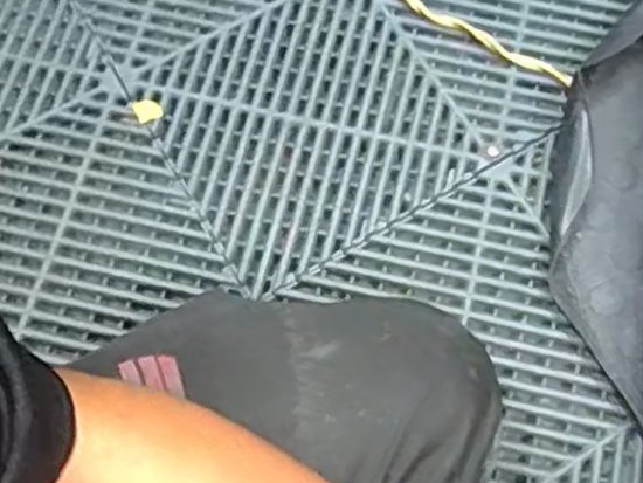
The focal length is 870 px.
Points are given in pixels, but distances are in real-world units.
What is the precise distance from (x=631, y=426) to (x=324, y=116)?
0.304m

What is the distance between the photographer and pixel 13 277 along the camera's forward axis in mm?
607

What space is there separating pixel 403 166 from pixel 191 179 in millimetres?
152

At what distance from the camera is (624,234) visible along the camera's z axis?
585 millimetres

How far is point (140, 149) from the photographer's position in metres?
0.634

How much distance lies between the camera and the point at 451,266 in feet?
1.965

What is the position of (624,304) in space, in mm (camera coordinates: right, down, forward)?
(206, 43, 574)

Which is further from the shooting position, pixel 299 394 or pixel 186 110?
pixel 186 110

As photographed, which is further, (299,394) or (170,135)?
(170,135)

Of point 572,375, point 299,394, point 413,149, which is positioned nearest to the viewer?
point 299,394

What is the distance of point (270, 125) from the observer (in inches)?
25.15

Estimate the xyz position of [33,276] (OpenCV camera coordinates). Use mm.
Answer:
(-192, 23, 606)

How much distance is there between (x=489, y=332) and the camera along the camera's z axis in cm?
58.4

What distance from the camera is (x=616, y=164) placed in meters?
0.603

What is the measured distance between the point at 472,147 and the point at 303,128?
0.124 m

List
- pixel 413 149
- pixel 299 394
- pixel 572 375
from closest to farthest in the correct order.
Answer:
pixel 299 394 < pixel 572 375 < pixel 413 149

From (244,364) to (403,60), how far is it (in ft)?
1.004

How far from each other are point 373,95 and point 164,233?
182 millimetres

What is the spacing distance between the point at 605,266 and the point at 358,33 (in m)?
0.257

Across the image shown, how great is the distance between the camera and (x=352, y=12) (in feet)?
2.182

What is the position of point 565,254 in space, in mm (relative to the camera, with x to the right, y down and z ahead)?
(165, 9, 574)

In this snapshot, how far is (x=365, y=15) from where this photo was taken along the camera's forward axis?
665mm

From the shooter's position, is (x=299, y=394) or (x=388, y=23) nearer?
(x=299, y=394)
